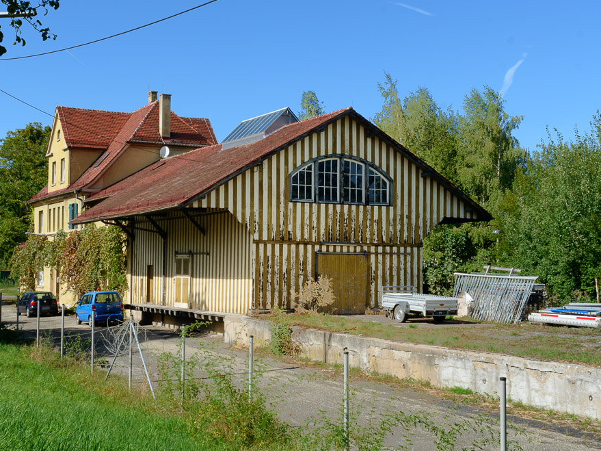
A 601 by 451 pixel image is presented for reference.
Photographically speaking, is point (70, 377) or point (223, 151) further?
point (223, 151)

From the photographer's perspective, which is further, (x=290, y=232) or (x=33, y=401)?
(x=290, y=232)

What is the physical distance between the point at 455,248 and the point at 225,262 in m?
15.6

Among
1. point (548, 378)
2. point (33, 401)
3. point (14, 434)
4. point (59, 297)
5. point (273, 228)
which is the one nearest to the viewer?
point (14, 434)

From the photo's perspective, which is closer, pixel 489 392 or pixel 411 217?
pixel 489 392

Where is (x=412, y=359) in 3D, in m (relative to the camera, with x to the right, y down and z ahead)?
(2.37, 2.83, 15.03)

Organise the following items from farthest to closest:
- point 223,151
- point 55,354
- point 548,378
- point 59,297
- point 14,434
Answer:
1. point 59,297
2. point 223,151
3. point 55,354
4. point 548,378
5. point 14,434

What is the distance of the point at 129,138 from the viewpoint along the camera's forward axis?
41.1 meters

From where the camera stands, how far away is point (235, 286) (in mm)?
25239

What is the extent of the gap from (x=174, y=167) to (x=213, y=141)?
10.3 meters

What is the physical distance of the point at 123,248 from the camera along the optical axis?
3548 centimetres

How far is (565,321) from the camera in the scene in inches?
933

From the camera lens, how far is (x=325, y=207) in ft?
83.6

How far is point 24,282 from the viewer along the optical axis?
1869 inches

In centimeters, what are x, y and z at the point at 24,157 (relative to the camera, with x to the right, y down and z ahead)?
(-2326, -574, 6110)

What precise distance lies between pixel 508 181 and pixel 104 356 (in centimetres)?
3590

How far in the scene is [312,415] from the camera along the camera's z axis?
1172 cm

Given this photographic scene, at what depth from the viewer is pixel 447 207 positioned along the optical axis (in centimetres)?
2761

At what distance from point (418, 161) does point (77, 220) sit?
1658 cm

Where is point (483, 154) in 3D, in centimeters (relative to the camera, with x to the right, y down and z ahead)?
(1249, -487, 4809)

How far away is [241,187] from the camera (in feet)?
78.8

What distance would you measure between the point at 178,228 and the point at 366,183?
8.48 metres

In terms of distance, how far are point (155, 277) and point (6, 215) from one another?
33.4 metres
